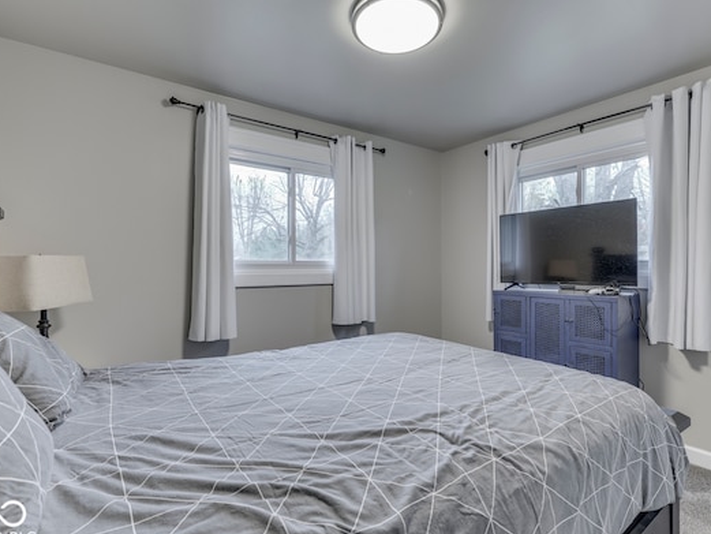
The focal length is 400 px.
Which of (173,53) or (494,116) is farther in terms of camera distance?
(494,116)

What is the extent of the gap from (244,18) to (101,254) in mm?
1648

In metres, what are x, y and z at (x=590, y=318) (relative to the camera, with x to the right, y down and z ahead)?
(1.58, 0.35, 2.61)

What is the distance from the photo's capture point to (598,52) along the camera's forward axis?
2.27 metres

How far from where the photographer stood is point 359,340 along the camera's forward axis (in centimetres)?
236

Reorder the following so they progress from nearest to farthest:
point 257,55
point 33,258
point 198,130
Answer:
point 33,258, point 257,55, point 198,130

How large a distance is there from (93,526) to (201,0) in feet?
6.97

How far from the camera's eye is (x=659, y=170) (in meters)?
2.51

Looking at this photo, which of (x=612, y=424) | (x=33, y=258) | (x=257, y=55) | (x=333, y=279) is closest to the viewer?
(x=612, y=424)

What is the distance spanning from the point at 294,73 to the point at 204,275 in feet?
4.77

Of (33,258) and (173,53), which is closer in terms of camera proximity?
(33,258)

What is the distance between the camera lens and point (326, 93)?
289 centimetres

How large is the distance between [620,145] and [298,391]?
287 centimetres

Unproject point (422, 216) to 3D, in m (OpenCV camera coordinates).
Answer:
(0.71, -0.52, 4.11)

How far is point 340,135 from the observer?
3521mm

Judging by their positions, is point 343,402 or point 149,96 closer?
point 343,402

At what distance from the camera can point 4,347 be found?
116cm

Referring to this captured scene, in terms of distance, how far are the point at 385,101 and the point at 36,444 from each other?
285cm

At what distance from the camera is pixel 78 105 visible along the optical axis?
8.21ft

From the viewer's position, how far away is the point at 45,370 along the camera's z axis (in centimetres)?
123

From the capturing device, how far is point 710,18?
194 cm

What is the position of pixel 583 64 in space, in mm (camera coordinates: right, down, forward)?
(1416, -1249, 2412)

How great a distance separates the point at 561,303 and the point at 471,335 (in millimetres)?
1261
